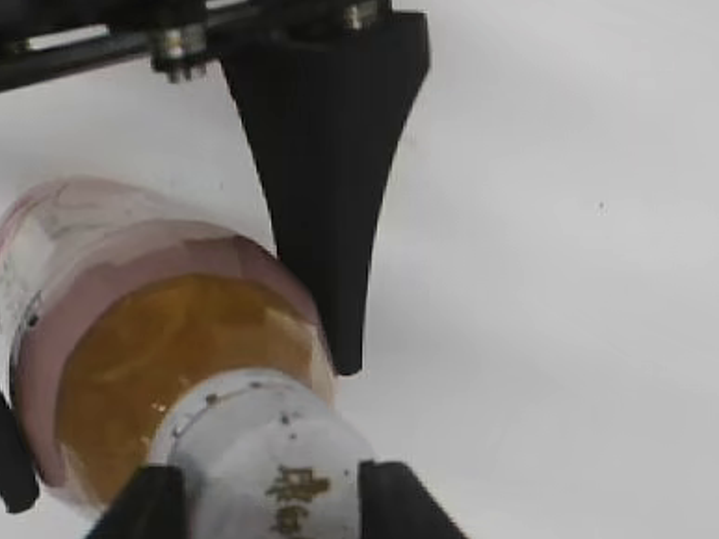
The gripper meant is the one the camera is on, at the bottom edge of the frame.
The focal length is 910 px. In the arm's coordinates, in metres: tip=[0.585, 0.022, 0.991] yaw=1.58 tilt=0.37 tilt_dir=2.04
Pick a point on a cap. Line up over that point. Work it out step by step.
Cap: at (272, 506)
Spot straight below the gripper: (278, 536)
Offset right in the picture ~ -0.001 m
Offset up in the picture ~ 0.005 m
Picture right, in the arm's axes = (cos(yaw), sin(yaw)) = (cos(1.58), sin(1.58)) = (-0.009, 1.000)
Picture up, in the arm's axes = (-sin(yaw), cos(yaw)) = (-1.000, -0.009)
Move = offset right * picture right + offset up * picture up = -0.001 * (-0.009, 1.000) + 0.005 * (-1.000, -0.009) = (-0.005, -0.001) m
Goal = tip + move = (0.585, 0.022) + (-0.005, -0.001) = (0.580, 0.021) m
Length of the move = sqrt((-0.005)**2 + (-0.001)**2) = 0.005 m
Lined up before the move (within 0.02 m)? 0.005 < 0.02, so yes
